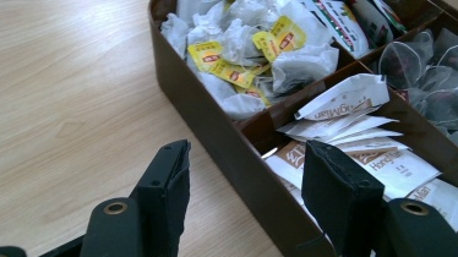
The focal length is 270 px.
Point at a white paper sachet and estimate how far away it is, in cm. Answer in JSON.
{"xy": [360, 93], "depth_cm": 17.9}
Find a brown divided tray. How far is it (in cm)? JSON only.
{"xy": [234, 140], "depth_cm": 15.3}
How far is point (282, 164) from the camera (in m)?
0.176
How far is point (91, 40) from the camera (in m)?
0.248
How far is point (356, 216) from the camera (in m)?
0.070
